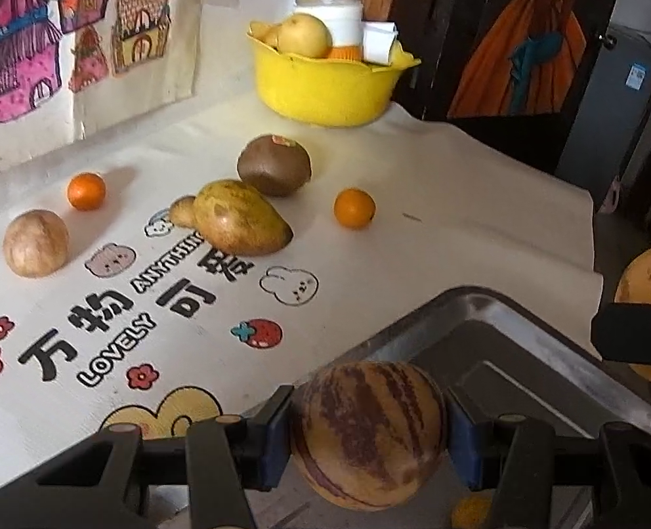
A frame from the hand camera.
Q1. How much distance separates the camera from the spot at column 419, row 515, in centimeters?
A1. roughly 21.5 cm

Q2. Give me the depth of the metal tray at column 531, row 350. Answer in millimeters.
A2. roughly 315 mm

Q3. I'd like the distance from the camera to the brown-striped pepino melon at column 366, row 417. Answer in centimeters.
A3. roughly 12.2 cm

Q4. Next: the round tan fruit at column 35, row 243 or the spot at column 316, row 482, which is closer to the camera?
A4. the spot at column 316, row 482

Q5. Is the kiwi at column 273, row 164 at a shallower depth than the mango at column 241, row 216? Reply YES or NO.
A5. NO

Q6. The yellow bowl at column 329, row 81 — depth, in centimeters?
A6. roughly 50.7 cm

